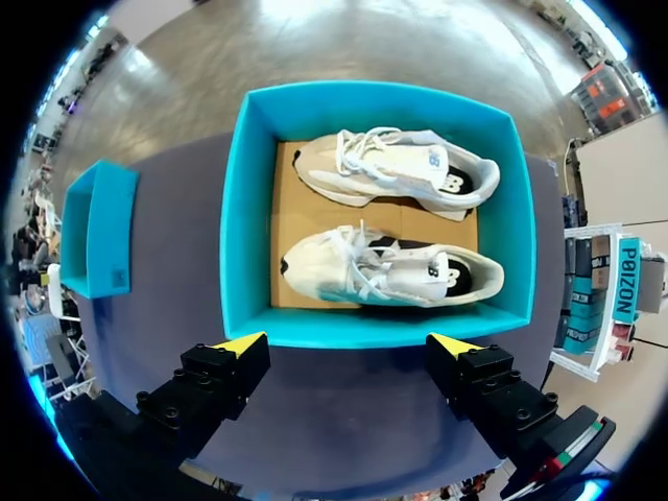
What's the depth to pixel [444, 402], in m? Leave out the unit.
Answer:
0.345
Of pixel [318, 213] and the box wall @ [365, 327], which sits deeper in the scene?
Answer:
pixel [318, 213]
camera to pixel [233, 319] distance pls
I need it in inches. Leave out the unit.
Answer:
8.2
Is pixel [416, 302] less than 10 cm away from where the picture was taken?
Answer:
no
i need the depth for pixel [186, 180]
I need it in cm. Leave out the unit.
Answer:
33.7
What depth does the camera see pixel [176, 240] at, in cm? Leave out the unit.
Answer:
33.7
